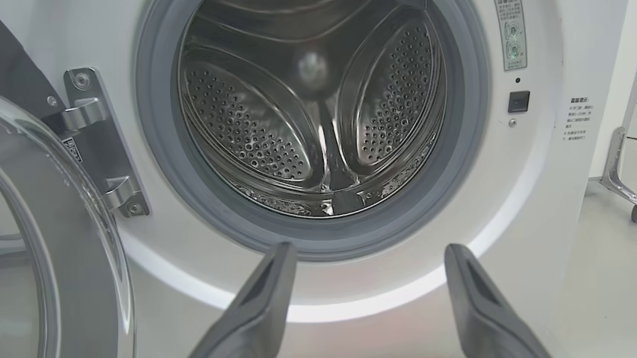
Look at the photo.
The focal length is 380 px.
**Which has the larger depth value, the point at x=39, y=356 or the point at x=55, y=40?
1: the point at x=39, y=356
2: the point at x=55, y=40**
2: the point at x=55, y=40

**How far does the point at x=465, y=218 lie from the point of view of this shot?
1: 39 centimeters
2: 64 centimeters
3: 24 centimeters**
1: 39 centimeters

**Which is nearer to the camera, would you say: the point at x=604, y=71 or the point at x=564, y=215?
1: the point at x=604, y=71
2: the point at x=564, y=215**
1: the point at x=604, y=71

